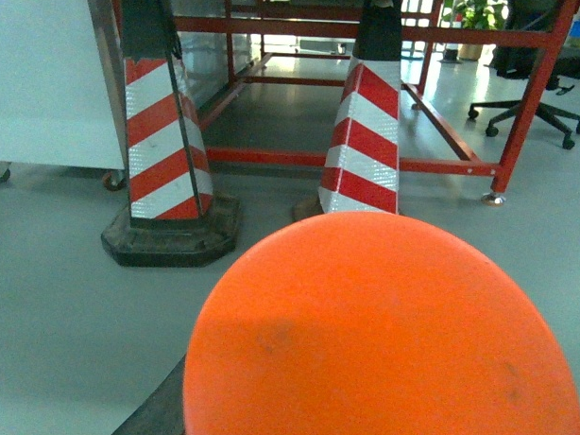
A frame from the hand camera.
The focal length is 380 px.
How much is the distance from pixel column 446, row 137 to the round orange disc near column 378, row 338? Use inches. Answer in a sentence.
The Euclidean distance from pixel column 446, row 137 to the round orange disc near column 378, row 338 measures 69.8 in.
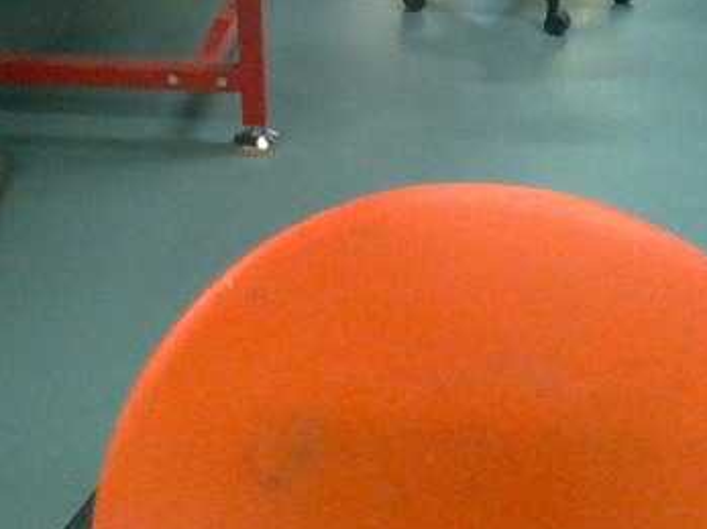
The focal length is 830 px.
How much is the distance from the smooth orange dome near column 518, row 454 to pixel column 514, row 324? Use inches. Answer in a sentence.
The Euclidean distance from the smooth orange dome near column 518, row 454 to pixel column 514, row 324 measures 0.5 in.
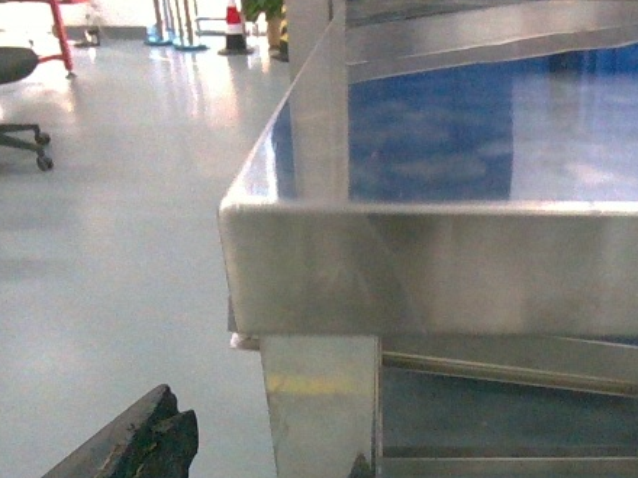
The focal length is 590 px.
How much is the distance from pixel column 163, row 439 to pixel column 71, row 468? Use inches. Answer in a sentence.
The Euclidean distance from pixel column 163, row 439 to pixel column 71, row 468 measures 0.6 in.
